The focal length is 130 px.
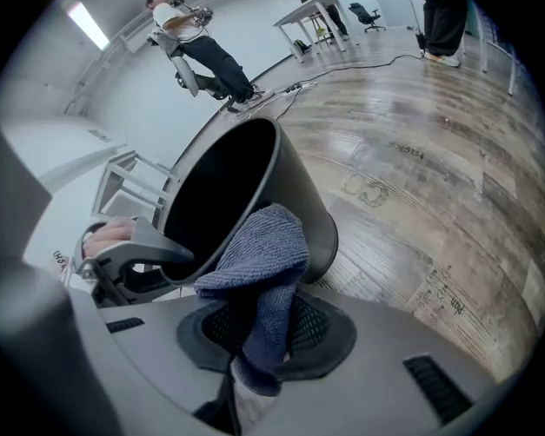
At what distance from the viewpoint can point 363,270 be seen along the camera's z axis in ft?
0.717

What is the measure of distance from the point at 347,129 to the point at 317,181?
0.773 ft

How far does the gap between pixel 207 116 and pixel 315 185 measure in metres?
3.709

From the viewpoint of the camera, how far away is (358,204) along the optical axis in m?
0.272

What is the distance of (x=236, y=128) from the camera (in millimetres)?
165

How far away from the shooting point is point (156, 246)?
0.377 ft

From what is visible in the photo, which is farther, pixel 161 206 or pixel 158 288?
pixel 161 206

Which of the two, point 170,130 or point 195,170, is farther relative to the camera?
point 170,130

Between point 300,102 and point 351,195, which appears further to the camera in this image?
point 300,102

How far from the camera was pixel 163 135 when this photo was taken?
2.215 metres

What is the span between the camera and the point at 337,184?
12.62 inches

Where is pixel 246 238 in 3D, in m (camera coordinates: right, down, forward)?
(-0.016, 0.012, 0.077)

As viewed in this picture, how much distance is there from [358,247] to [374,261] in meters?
0.042

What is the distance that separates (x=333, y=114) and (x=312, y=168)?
12.21 inches

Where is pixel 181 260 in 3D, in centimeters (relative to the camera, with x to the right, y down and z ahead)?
(-11.2, 5.2, 13.8)

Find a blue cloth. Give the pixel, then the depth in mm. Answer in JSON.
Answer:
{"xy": [266, 259], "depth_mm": 70}

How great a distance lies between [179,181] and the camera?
65.01 inches

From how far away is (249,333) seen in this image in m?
0.083
